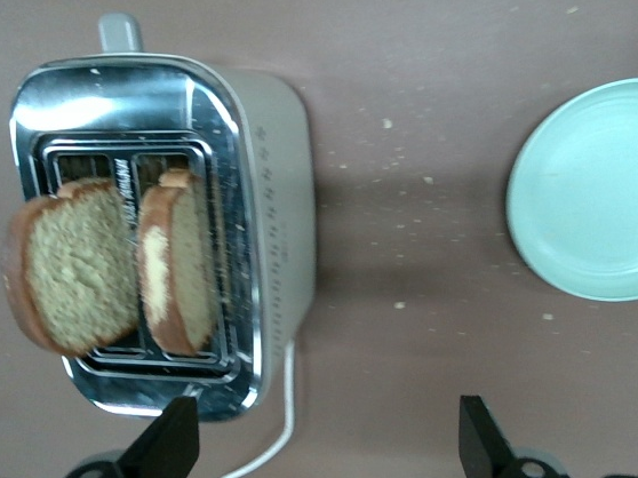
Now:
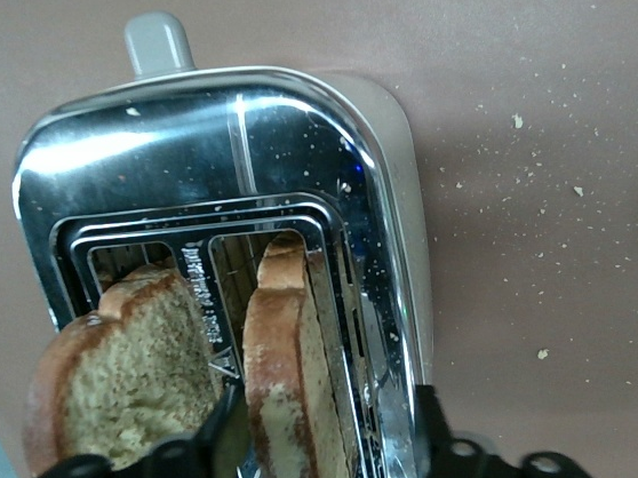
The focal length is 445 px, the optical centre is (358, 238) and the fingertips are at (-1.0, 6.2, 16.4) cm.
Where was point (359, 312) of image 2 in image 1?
[223, 213]
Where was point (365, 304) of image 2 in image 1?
[225, 207]
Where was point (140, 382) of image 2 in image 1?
[78, 242]
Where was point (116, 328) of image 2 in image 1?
[67, 202]
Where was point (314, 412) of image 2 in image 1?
[179, 253]
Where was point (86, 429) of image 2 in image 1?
[40, 256]
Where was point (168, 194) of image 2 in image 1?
[111, 123]
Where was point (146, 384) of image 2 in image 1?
[82, 245]
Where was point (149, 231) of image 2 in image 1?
[97, 147]
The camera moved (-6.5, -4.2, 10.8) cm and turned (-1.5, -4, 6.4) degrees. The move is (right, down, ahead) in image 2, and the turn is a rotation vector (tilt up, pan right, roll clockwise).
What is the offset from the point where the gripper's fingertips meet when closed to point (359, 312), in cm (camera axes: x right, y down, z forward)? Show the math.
Match in image 1: (223, 213)
Lens distortion: small
Without the rotation = (223, 213) rotated by (1.5, 4, -6.4) degrees = (254, 215)
Parallax in x = 254 - 359 = -105 px
Pixels from centre = 254 - 358 = -104 px
Depth = (focal length * move right - pixels from centre * move ahead) / parallax = (445 * (-6.5) - (-104) * 10.8) / (-105) = (-2892.5 - (-1123.2)) / (-105) = -1769.3 / (-105) = 16.9 cm
Right of the camera = (x - centre x) * depth / focal length = (359 - 358) * 16.9 / 445 = 0.0 cm
Down from the camera = (y - centre y) * depth / focal length = (312 - 238) * 16.9 / 445 = 2.8 cm
From the fingertips = (right, down, depth) - fingertips = (0.0, 2.8, 16.9) - (-1.0, 6.2, 16.4) = (1.0, -3.4, 0.5) cm
Between the fingers? no
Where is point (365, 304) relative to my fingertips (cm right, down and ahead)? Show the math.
Match in image 1: (225, 207)
Lens distortion: small
Without the rotation = (225, 207) rotated by (1.5, 4, -6.4) degrees = (255, 209)
Parallax in x = 255 - 365 = -110 px
Pixels from centre = 255 - 358 = -103 px
Depth = (focal length * move right - pixels from centre * move ahead) / parallax = (445 * (-6.5) - (-103) * 10.8) / (-110) = (-2892.5 - (-1112.4)) / (-110) = -1780.1 / (-110) = 16.2 cm
Right of the camera = (x - centre x) * depth / focal length = (365 - 358) * 16.2 / 445 = 0.3 cm
Down from the camera = (y - centre y) * depth / focal length = (304 - 238) * 16.2 / 445 = 2.4 cm
From the fingertips = (right, down, depth) - fingertips = (0.3, 2.4, 16.2) - (-1.0, 6.2, 16.4) = (1.3, -3.8, -0.2) cm
Between the fingers? no
